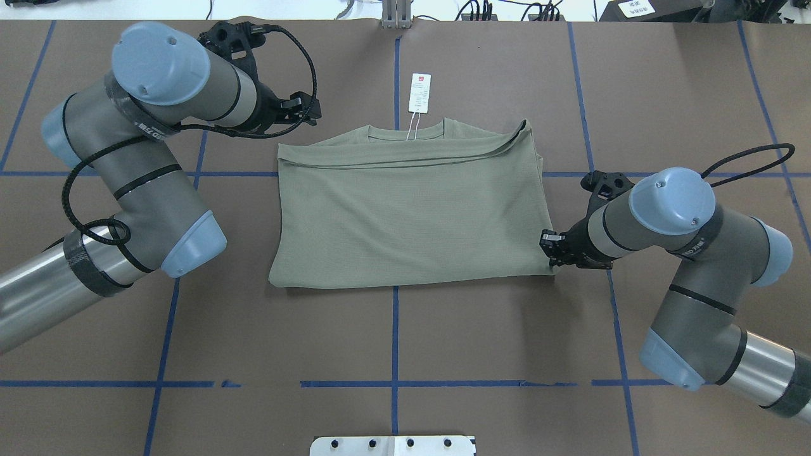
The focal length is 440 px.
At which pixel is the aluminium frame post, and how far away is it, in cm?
(396, 14), 99.4 cm
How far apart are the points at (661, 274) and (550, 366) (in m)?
0.28
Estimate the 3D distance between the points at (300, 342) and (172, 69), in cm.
51.0
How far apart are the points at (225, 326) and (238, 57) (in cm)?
46.5
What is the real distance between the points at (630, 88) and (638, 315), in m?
0.51
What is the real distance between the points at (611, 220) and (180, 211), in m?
0.52
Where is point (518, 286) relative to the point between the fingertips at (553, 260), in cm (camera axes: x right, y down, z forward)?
-6.1, 4.9, 1.2
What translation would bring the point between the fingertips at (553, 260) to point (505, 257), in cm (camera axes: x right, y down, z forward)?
-8.4, -0.5, 1.3
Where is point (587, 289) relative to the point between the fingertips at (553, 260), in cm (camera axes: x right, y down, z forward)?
6.6, 5.4, 1.1
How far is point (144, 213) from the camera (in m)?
0.47
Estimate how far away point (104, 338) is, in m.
0.78
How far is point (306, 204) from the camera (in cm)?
85.6
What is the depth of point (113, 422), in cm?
73.3
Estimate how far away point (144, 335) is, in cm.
78.4
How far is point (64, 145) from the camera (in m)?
0.45
